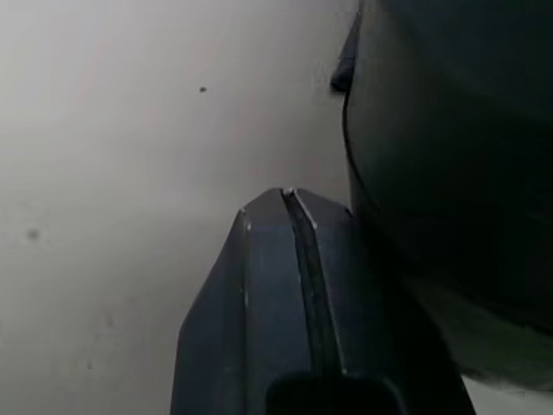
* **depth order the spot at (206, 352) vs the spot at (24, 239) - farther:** The spot at (24, 239)
